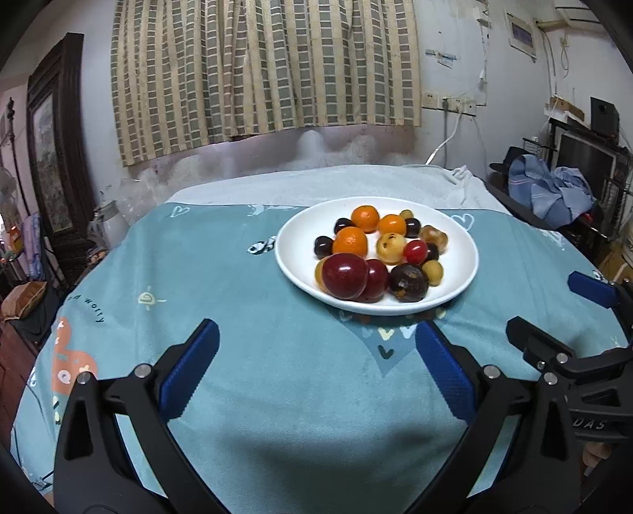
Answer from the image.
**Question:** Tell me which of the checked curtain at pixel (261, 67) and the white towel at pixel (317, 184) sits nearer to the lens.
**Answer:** white towel

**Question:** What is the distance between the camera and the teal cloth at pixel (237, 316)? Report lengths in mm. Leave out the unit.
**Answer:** 242

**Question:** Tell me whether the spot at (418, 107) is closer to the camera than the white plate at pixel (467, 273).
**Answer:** No

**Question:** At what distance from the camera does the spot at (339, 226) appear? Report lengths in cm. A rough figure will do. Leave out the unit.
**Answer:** 34

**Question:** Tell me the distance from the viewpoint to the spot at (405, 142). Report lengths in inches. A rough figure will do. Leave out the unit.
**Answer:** 41

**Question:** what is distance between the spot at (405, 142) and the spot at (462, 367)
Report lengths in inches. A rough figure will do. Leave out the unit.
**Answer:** 47

